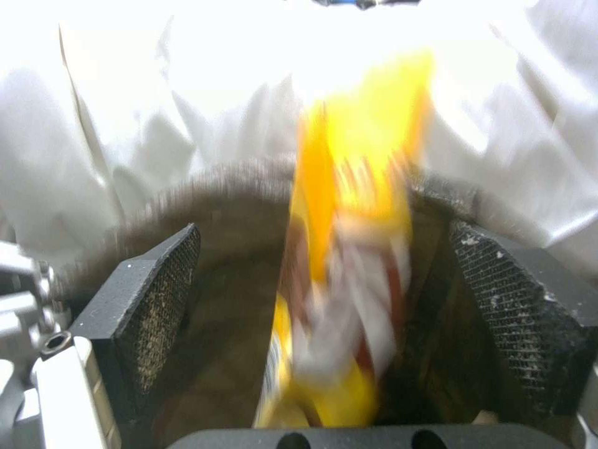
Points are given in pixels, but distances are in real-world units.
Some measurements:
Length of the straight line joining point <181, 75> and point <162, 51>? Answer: 0.032 m or so.
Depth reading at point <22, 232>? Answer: The depth is 0.304 m.
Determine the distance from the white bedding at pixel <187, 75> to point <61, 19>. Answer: Looks like 0.142 m.
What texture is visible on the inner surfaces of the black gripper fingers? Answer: The inner surfaces have a fine, mesh-like texture of small repeated bumps or cells.
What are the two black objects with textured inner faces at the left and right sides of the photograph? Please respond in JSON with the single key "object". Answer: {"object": "gripper fingers"}
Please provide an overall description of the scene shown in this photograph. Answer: The photograph is a close view between the two fingers of a gripper, with a blurred, brightly coloured item positioned between them. Behind it is a dark brown area, and wrinkled white material fills the upper part of the view.
